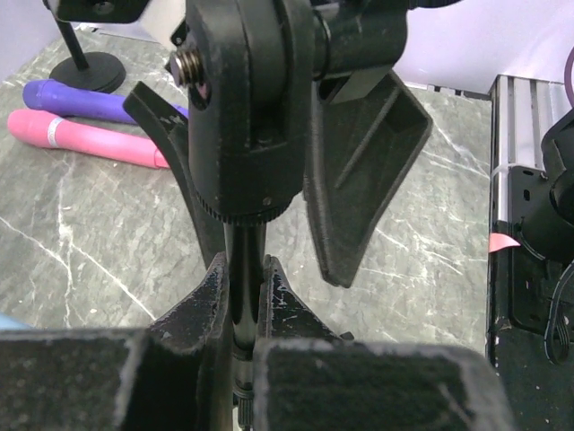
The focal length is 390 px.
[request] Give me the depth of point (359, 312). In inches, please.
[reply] 14
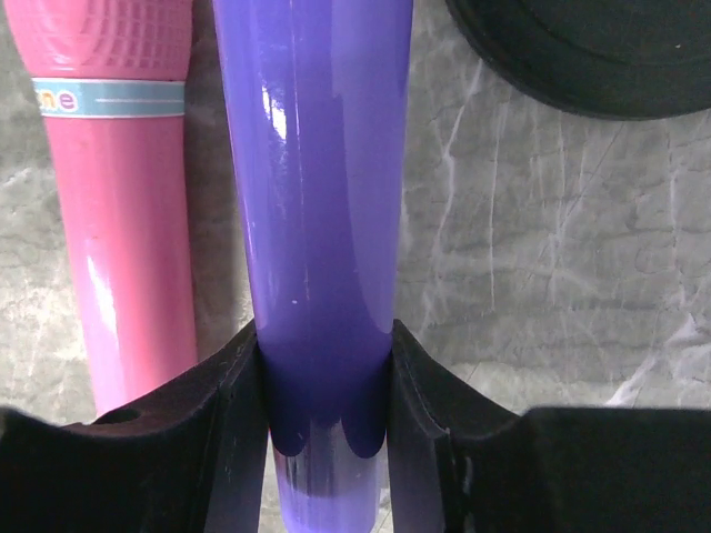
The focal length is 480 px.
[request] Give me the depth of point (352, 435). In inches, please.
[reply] 5
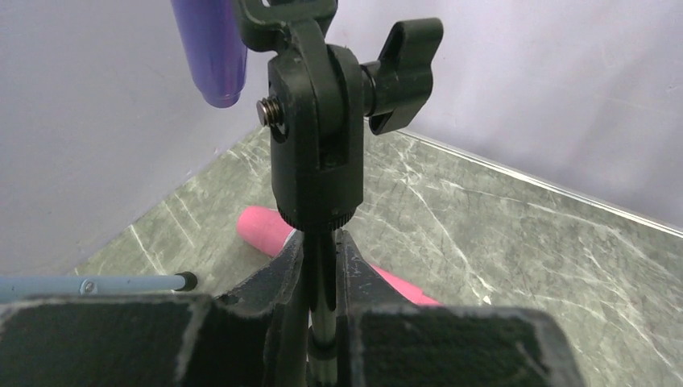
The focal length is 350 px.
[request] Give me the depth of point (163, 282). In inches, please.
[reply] 12
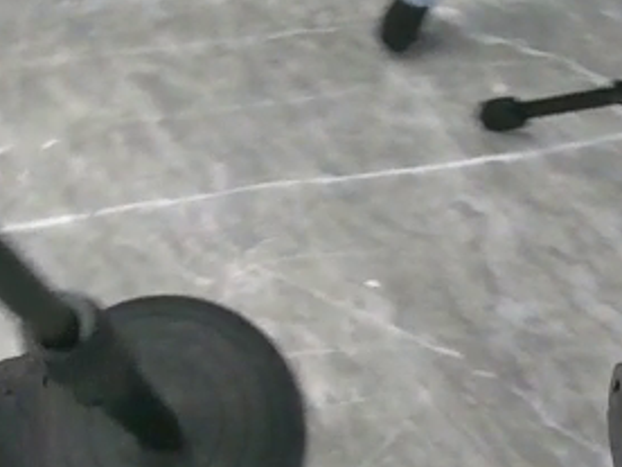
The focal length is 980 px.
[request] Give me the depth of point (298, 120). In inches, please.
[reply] 17
